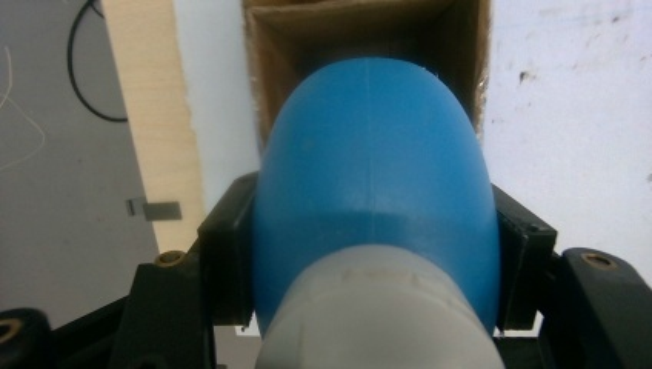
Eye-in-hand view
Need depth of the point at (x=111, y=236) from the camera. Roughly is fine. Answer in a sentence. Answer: The distance from the camera to the point at (x=111, y=236) comes out to 115 cm.
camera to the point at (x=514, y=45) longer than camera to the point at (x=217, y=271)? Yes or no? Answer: yes
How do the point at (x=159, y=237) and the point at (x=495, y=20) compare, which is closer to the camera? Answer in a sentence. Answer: When the point at (x=159, y=237) and the point at (x=495, y=20) are compared by distance to the camera, the closer is the point at (x=495, y=20).
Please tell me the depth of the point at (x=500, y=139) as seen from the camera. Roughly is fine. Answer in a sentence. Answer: The point at (x=500, y=139) sits 30 cm from the camera.
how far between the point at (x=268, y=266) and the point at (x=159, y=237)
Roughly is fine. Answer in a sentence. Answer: From the point at (x=268, y=266) to the point at (x=159, y=237) it is 37 cm.
